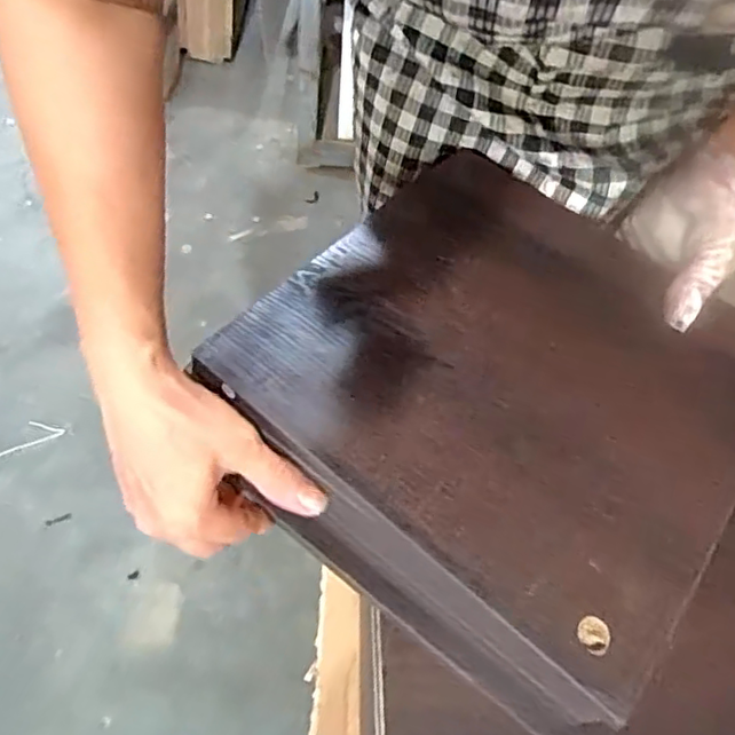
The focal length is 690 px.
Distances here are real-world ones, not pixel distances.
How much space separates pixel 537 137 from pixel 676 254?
0.125 meters

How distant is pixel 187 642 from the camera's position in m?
0.901

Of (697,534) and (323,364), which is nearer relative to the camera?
(697,534)

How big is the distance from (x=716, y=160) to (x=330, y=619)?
456 millimetres

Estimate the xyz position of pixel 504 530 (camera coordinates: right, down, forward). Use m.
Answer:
(0.069, 0.080, 0.353)

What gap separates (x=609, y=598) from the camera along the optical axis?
0.337 metres

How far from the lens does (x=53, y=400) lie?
106.1 cm

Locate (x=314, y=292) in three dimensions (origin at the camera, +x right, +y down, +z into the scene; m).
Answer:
(-0.032, -0.047, 0.424)

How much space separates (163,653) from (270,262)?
0.652 metres

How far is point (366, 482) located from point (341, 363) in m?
0.074

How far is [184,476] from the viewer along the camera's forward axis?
0.345 meters

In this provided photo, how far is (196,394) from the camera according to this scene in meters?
0.354

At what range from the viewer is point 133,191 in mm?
349

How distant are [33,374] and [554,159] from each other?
0.900m

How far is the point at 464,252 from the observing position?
0.456 meters

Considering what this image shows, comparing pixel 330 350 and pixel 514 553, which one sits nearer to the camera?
pixel 514 553

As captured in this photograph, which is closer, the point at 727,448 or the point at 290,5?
the point at 727,448

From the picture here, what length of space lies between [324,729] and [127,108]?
46.0cm

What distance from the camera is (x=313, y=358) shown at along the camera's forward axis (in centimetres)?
40.2

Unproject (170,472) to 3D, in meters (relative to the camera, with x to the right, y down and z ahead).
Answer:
(-0.094, 0.049, 0.345)

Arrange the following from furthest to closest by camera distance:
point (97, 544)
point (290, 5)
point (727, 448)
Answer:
1. point (290, 5)
2. point (97, 544)
3. point (727, 448)

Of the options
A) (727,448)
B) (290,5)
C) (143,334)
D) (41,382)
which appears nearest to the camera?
(143,334)

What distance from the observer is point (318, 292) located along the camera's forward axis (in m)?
0.425
